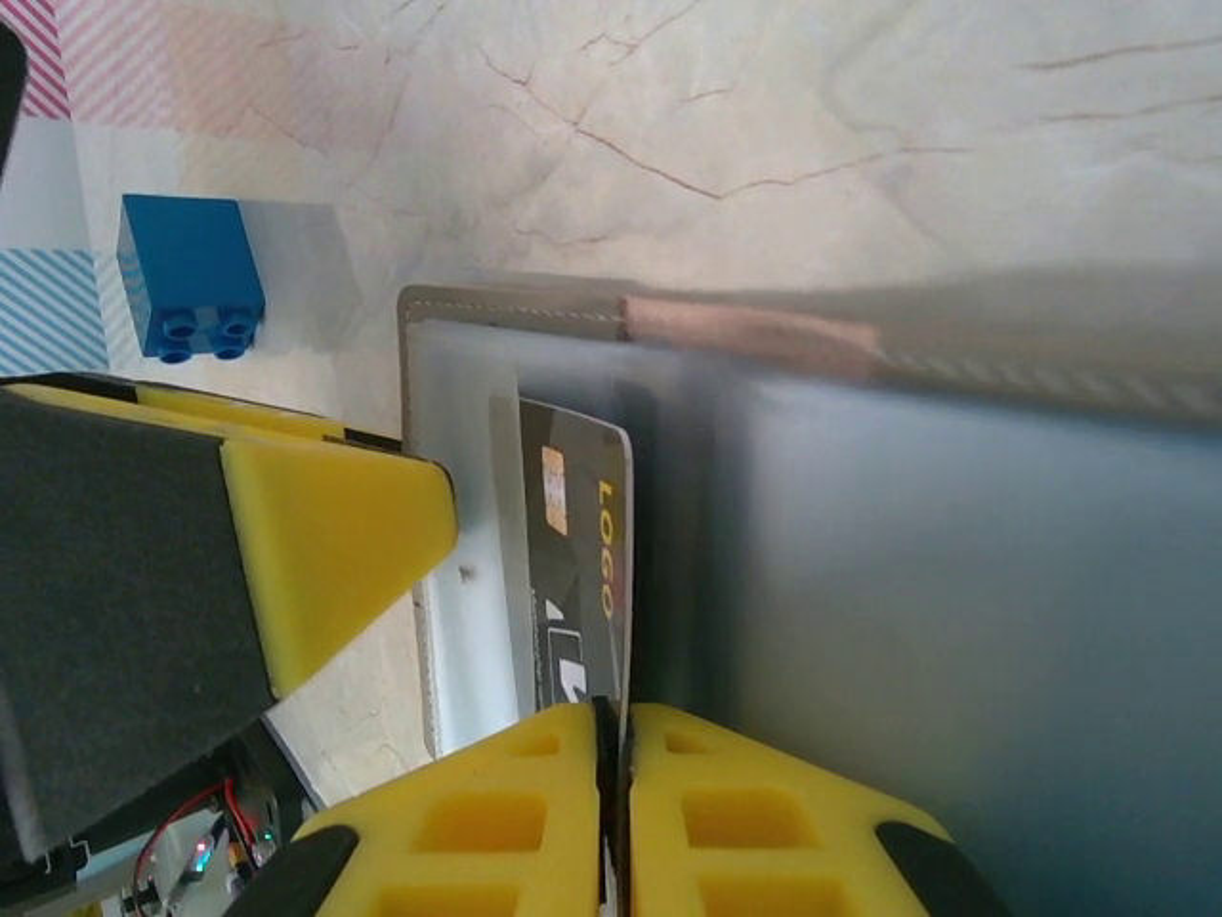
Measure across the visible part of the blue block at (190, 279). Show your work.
Physical size: about 4.6 cm
Edge pixels: (185, 199), (196, 351)
Size in pixels = sqrt((196 - 185)^2 + (351 - 199)^2) = 152 px
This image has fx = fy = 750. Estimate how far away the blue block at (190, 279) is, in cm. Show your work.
Depth = focal length * physical size / size in pixels = 750 * 4.6 / 152 = 22.7 cm
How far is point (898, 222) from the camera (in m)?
0.07
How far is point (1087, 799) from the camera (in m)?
0.07
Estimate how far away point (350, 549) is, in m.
0.11
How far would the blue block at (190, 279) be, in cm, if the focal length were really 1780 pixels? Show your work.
Depth = focal length * physical size / size in pixels = 1780 * 4.6 / 152 = 53.9 cm
